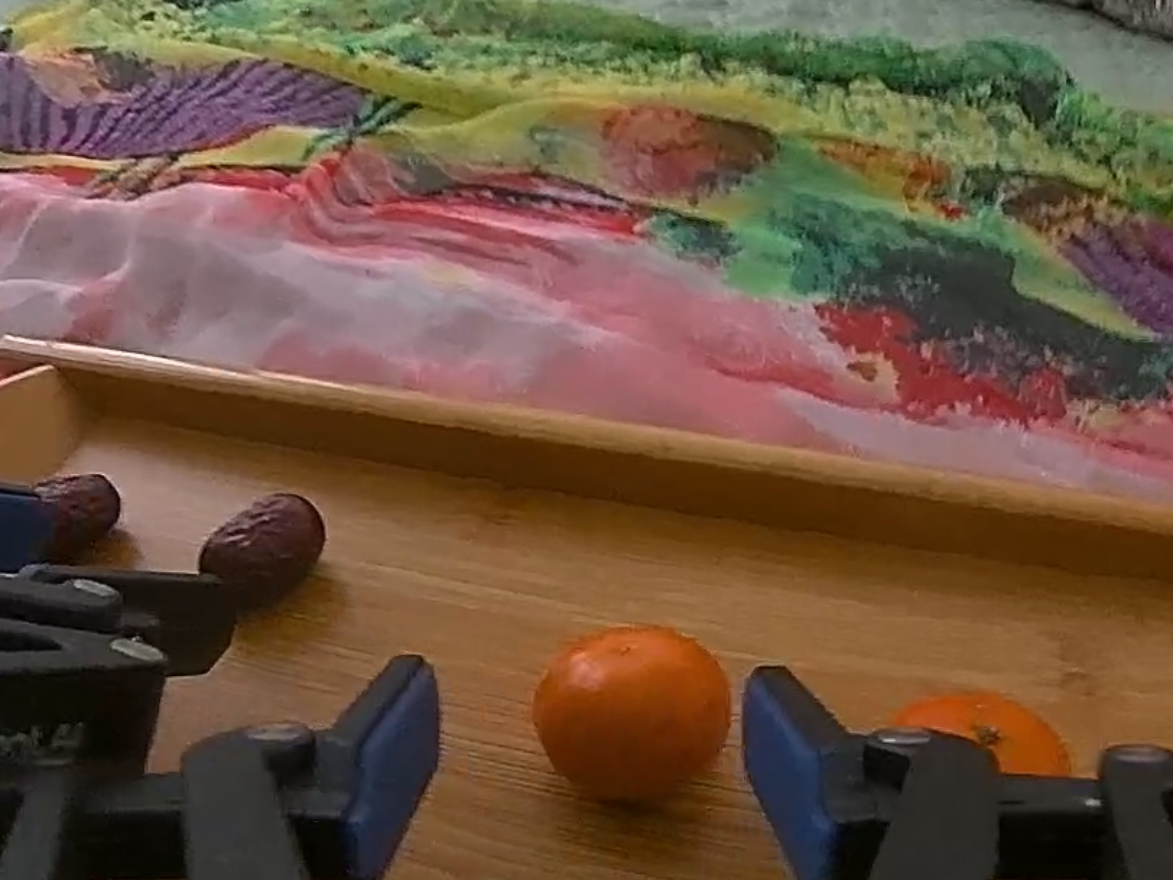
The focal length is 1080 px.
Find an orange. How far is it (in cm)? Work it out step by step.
Position in the image: (634, 710)
Edges: (632, 627), (632, 801)
Size in the image = 801 - 627 = 174 px
Real size ≈ 3.3 cm
Distance = focal length × real size / size in the image = 1080 × 3.3 / 174 = 20.5 cm
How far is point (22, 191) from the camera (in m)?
0.41
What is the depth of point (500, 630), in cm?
23.3
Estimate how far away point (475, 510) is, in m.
0.26
